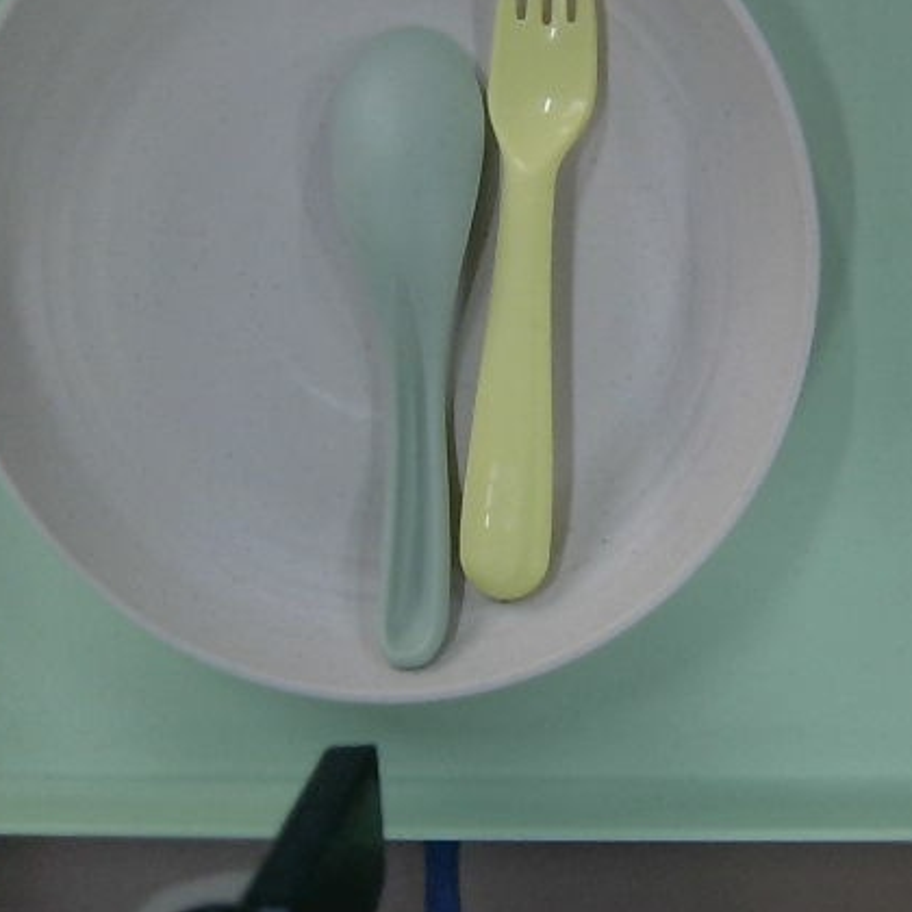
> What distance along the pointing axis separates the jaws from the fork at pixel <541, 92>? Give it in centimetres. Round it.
Roughly 9 centimetres ahead of the tips.
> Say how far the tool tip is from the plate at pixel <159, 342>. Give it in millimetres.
Distance is 171 millimetres.
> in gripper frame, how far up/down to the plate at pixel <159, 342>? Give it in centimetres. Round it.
Move the gripper 6 centimetres up.
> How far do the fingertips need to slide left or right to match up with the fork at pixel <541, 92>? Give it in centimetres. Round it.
3 centimetres left or so.
